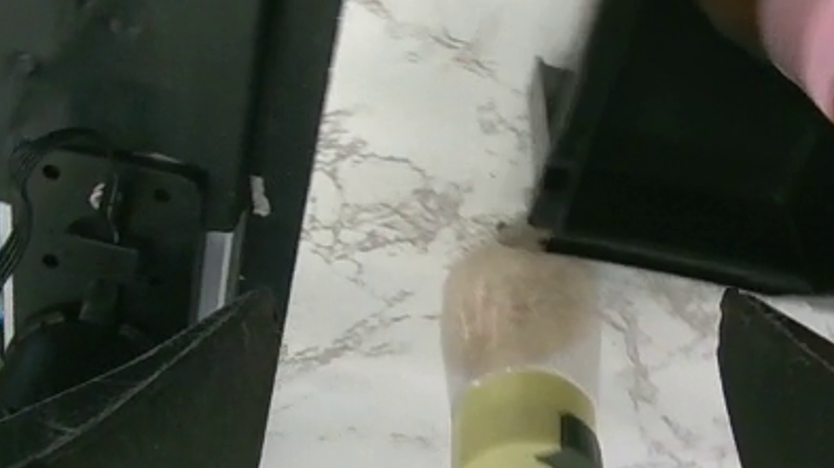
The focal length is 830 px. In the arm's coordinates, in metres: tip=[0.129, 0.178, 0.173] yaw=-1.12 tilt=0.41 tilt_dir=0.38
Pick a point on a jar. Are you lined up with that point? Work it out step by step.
Jar: pixel (521, 310)
Spot straight below the gripper: (482, 57)
Gap right in the picture ≈ 0.012 m
Gap up in the picture ≈ -0.080 m
Picture right, in the arm's axes = (cos(yaw), sin(yaw)) = (cos(-1.12), sin(-1.12)) = (0.436, -0.900)
Picture up, in the arm's axes = (-sin(yaw), cos(yaw)) = (0.900, 0.436)
Move = gap right × picture right + gap up × picture up = 0.012 × (0.436, -0.900) + (-0.080) × (0.900, 0.436) = (-0.067, -0.046) m
New position = tip + move = (0.129, 0.178) + (-0.067, -0.046) = (0.062, 0.132) m
Length of the move = √((-0.067)² + (-0.046)²) = 0.081 m
Lined up (within 0.02 m)? 0.081 ≥ 0.02, so no
